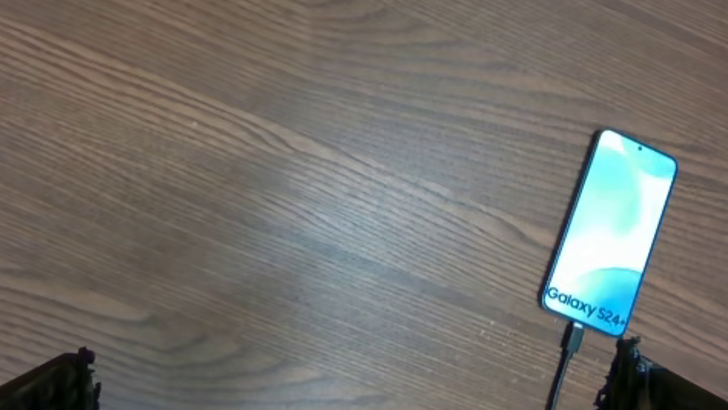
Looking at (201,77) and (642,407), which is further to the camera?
(201,77)

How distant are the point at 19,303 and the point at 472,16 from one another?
1.323ft

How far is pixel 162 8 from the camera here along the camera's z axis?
0.364m

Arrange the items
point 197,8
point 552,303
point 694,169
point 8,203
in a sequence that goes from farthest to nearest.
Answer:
1. point 694,169
2. point 552,303
3. point 197,8
4. point 8,203

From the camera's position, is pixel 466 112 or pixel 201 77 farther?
pixel 466 112

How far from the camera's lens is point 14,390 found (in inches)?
2.79

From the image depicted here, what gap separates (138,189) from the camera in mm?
351

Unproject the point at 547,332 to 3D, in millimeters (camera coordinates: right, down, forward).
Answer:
(145, 101, 403)

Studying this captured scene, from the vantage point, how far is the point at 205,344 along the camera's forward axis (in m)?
0.352

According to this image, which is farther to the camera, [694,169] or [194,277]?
[694,169]

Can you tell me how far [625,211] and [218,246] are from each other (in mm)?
323

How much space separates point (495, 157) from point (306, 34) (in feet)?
0.582

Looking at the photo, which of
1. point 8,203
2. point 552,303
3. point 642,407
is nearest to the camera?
point 642,407

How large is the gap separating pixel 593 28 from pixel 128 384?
46.3 centimetres

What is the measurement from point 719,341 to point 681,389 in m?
0.440

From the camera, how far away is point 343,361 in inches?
14.57

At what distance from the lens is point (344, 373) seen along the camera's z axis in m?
0.370

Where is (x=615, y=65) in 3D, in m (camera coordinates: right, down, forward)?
(0.212, -0.118, 0.433)

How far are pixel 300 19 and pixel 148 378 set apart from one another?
288 millimetres

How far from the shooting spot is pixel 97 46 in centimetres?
35.3

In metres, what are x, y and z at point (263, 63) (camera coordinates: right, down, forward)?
(-0.077, -0.107, 0.375)

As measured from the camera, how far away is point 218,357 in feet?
1.158

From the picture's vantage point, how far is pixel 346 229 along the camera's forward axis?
37.8 cm
